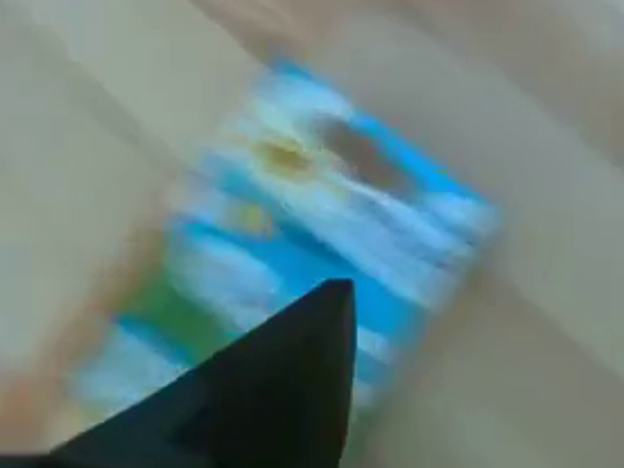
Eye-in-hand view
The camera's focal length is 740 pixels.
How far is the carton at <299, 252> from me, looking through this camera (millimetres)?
209
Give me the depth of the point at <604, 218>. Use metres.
0.196
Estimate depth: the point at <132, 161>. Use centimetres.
28.1
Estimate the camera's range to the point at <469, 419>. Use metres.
0.218
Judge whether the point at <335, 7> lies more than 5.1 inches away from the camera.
Yes.
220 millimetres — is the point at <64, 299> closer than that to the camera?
No.
